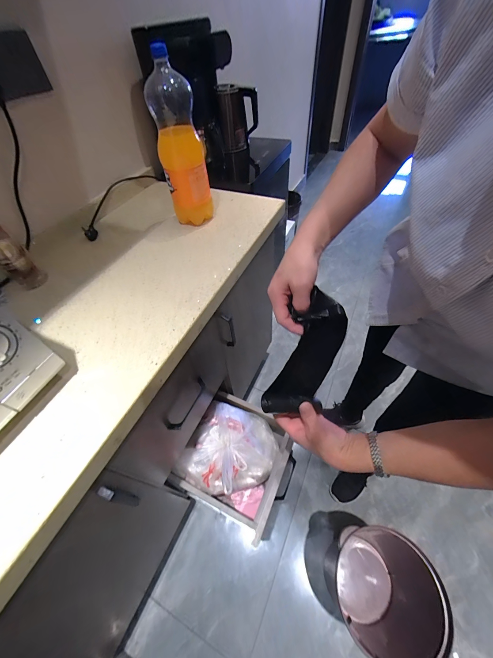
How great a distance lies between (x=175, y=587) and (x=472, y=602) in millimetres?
939

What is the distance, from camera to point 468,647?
74.5 centimetres

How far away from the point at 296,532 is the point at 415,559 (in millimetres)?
358

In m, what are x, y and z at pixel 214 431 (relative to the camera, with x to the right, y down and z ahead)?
(-0.101, 0.324, 0.808)

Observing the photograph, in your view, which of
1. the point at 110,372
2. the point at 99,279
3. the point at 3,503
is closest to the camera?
the point at 3,503

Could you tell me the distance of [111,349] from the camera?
0.468 metres

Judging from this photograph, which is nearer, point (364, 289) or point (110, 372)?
point (110, 372)

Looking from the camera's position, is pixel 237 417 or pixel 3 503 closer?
pixel 3 503

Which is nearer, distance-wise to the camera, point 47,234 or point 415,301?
point 415,301

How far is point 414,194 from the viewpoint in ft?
0.773

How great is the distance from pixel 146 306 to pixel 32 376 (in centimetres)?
22.0

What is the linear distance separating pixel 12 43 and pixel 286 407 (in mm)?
826

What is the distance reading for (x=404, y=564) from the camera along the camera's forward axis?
0.766 metres

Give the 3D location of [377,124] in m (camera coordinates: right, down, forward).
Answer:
(0.170, -0.265, 0.333)

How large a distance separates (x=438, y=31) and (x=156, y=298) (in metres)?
0.510

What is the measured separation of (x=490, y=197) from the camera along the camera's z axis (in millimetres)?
182

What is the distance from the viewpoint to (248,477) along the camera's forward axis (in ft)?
2.623

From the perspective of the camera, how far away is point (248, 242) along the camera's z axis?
639 millimetres

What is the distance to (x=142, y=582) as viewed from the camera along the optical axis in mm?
802

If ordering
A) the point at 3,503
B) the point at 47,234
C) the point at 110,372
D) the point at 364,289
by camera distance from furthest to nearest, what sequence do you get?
the point at 364,289, the point at 47,234, the point at 110,372, the point at 3,503

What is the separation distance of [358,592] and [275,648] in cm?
29.6

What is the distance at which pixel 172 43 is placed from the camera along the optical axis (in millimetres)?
646

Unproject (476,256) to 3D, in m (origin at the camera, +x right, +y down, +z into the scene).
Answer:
(0.180, -0.057, 0.201)
